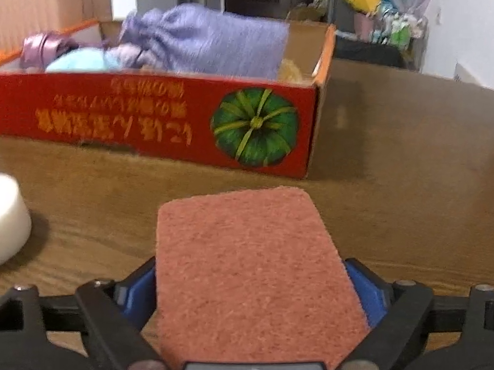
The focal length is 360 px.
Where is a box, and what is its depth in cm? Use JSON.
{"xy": [225, 122], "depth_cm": 23.9}
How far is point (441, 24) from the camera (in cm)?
144.5
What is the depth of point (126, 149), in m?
0.276
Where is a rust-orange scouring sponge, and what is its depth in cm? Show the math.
Location: (252, 281)
Edge pixels: (157, 283), (348, 279)
Span in the image = √((348 − 157)² + (283 − 279)²) = 191 px
Real span ≈ 6.3 cm
Depth = focal length × real span ÷ span in the image = 360 × 6.3 ÷ 191 = 11.9 cm
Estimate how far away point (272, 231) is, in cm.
13.3
